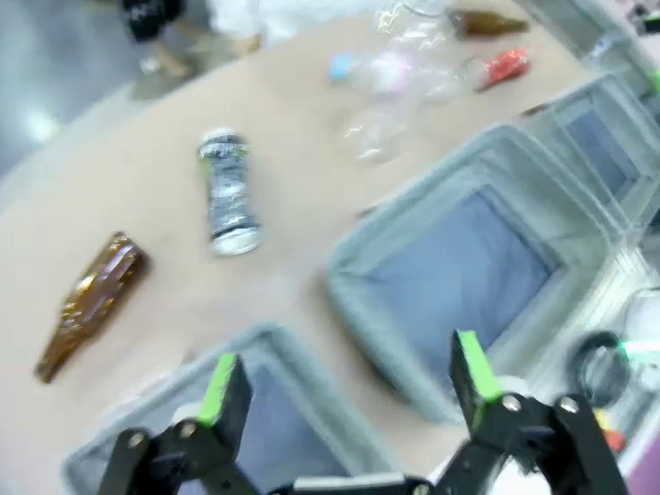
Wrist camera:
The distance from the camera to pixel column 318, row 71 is 19 inches.
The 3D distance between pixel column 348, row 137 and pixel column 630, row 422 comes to 31 inches.
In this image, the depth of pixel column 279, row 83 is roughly 19 inches.
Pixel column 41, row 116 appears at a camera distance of 50 inches.
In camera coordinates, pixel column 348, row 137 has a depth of 18 inches.
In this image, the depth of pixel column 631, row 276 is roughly 25 inches.
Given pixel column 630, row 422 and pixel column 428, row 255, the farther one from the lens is pixel column 630, row 422.
